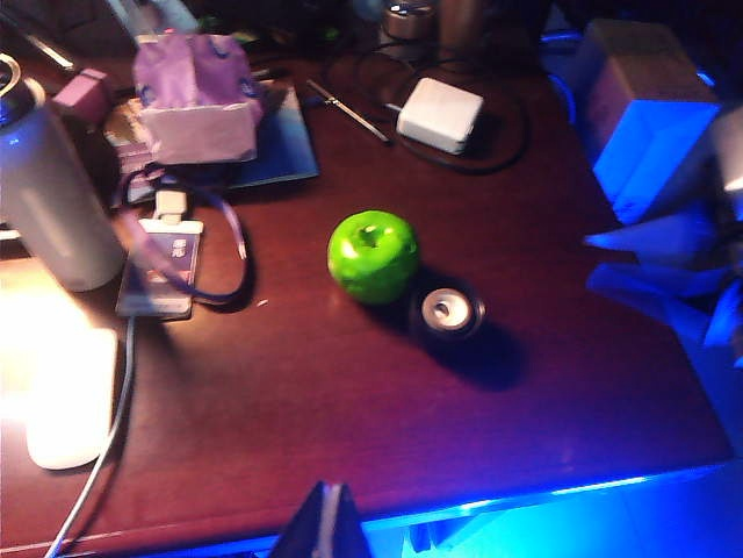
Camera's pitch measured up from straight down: 33 degrees
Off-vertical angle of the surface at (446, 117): 88 degrees
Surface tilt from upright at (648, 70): 89 degrees
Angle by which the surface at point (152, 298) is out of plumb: 87 degrees
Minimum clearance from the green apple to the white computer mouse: 7.2 inches
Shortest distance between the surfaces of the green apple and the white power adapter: 6.5 inches
